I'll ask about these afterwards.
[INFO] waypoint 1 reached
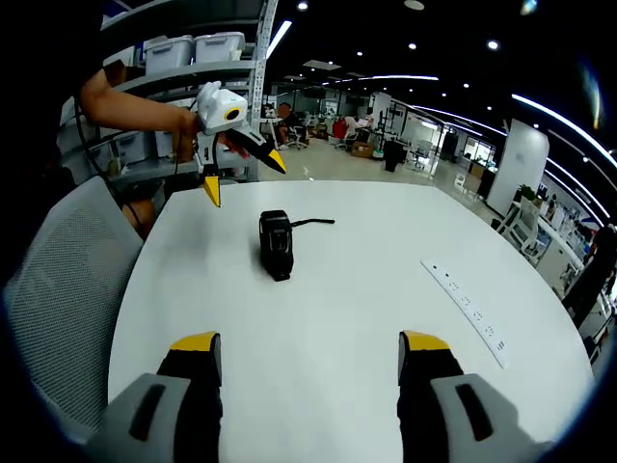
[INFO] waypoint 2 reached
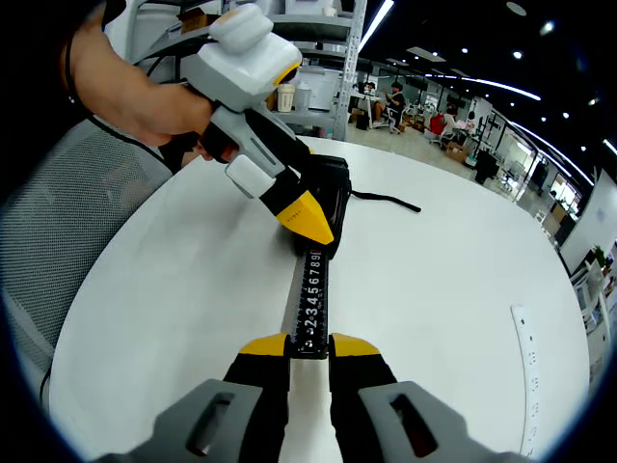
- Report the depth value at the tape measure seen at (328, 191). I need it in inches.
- approx. 7.0 in
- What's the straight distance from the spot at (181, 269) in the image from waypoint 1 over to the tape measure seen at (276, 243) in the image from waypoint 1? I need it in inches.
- approx. 7.0 in
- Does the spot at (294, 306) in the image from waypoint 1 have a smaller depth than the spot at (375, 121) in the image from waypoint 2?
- yes
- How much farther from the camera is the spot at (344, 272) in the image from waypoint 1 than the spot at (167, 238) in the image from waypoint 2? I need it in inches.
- 5.6 in
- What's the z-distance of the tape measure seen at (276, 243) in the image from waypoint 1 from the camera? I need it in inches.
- approx. 11.4 in
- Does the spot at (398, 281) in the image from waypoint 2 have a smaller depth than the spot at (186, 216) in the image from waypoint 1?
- yes
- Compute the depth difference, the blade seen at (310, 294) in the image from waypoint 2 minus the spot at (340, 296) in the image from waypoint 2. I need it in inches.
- approx. -1.3 in
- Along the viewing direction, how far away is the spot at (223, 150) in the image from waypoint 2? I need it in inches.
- approx. 5.0 in
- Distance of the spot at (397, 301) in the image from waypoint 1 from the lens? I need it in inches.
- approx. 11.7 in
